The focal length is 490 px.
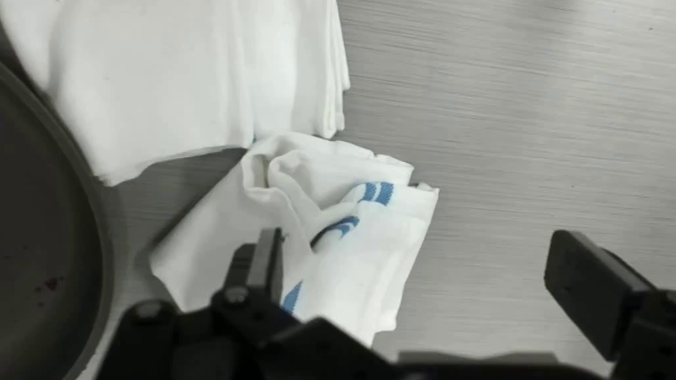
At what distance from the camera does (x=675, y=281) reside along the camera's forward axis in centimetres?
44.7

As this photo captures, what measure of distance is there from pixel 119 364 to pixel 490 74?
1.046 feet

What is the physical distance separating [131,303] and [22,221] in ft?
0.313

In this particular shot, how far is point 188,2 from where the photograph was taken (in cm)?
28.2

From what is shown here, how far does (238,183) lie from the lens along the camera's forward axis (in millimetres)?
337

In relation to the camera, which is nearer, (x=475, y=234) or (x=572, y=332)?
(x=475, y=234)

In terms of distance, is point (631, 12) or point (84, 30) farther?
point (631, 12)

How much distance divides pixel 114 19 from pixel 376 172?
18.7 centimetres

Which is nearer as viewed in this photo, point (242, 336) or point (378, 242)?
point (242, 336)

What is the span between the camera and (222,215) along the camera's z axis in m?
0.342

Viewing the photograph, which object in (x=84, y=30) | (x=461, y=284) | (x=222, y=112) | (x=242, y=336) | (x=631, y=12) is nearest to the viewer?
(x=242, y=336)

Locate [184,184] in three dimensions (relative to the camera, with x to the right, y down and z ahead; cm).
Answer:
(-10.8, -0.4, 33.7)

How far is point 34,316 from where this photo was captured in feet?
1.141

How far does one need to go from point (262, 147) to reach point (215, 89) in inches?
1.85

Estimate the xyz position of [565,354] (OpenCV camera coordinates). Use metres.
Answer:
(0.211, 0.154, 0.458)

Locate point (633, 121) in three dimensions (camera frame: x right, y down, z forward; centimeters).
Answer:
(22.5, -5.2, 37.8)

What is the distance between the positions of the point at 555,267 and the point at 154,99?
0.237 m

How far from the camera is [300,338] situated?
0.092 m

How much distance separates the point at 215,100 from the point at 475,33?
18.1 centimetres

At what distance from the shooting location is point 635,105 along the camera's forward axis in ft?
1.226

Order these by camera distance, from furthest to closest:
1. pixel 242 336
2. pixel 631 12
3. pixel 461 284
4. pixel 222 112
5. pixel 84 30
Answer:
pixel 461 284 > pixel 631 12 > pixel 222 112 > pixel 84 30 > pixel 242 336

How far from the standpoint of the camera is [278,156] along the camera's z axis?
0.323 metres

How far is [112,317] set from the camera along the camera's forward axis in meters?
0.364
